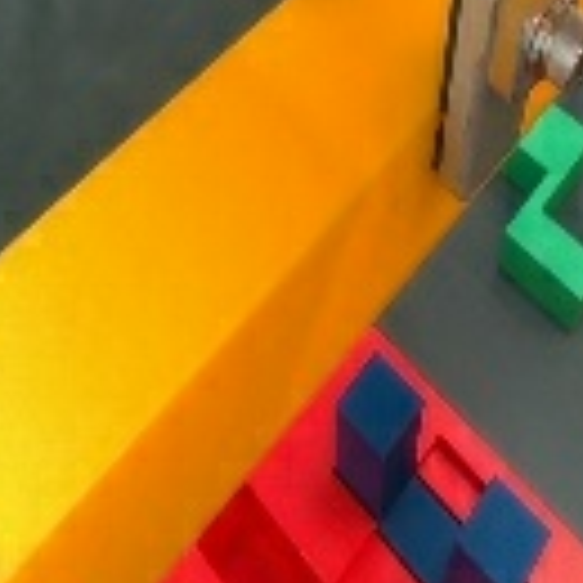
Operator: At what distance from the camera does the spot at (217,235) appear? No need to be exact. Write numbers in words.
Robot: thirteen centimetres
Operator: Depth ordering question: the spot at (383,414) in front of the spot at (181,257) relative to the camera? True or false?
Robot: false
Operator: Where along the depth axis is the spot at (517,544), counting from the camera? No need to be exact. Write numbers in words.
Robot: twenty-nine centimetres
